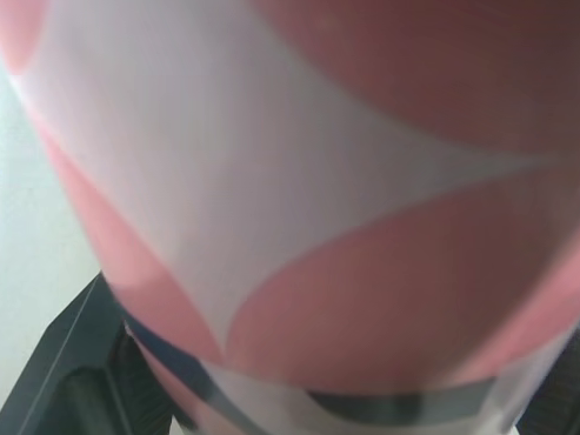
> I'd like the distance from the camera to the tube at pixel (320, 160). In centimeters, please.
Approximately 4.5 cm.
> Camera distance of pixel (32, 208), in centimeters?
Roughly 13.5 cm from the viewpoint.
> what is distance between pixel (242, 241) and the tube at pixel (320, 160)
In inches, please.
About 0.5 in, straight-line.
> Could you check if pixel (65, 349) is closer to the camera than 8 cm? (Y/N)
Y
